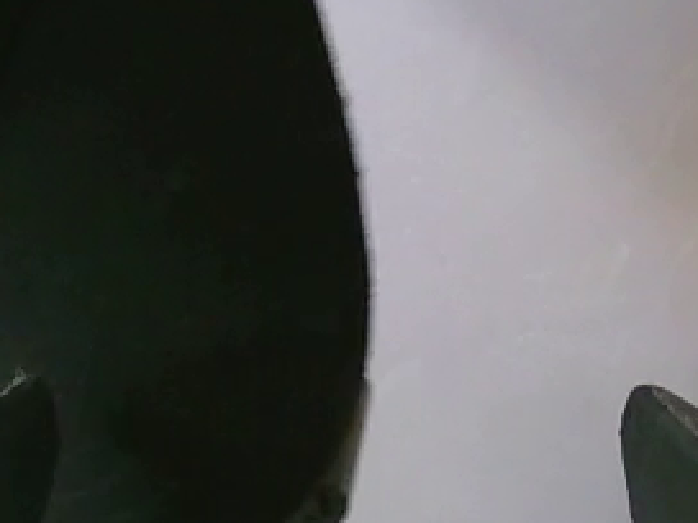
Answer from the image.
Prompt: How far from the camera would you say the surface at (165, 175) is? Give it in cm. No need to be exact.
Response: around 14 centimetres

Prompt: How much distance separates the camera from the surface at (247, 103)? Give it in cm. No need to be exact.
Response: around 13 centimetres

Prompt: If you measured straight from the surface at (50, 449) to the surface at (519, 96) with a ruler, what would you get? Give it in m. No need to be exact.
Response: around 0.81 metres

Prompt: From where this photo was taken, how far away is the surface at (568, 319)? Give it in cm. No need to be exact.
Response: around 94 centimetres

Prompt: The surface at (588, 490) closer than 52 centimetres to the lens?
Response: no

